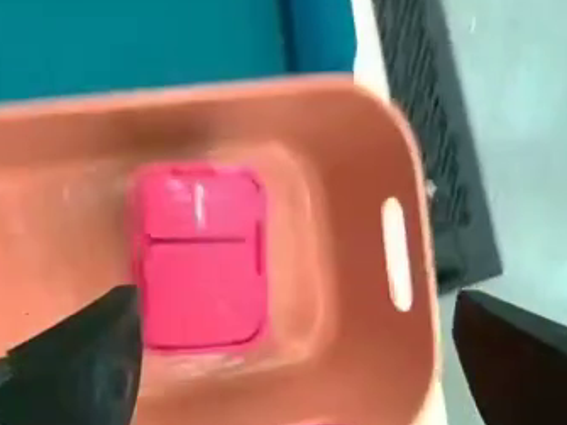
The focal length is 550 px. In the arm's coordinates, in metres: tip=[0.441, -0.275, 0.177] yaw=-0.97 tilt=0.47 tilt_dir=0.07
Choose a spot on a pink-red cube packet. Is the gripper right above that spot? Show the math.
Pink-red cube packet: at (198, 253)
Where the gripper would land: (225, 280)
Offset right in the picture: about -0.010 m
Offset up in the picture: about 0.009 m
Picture right, in the arm's axes = (cos(yaw), sin(yaw)) = (cos(-0.97), sin(-0.97)) = (0.565, -0.825)
Picture up, in the arm's axes = (-sin(yaw), cos(yaw)) = (0.825, 0.565)
Move = offset right * picture right + offset up * picture up = -0.010 * (0.565, -0.825) + 0.009 * (0.825, 0.565) = (0.002, 0.013) m
Target = tip + move = (0.441, -0.275) + (0.002, 0.013) = (0.443, -0.262) m
Length of the move = sqrt(0.002^2 + 0.013^2) = 0.013 m
Lined up (within 0.02 m)? 0.013 < 0.02, so yes
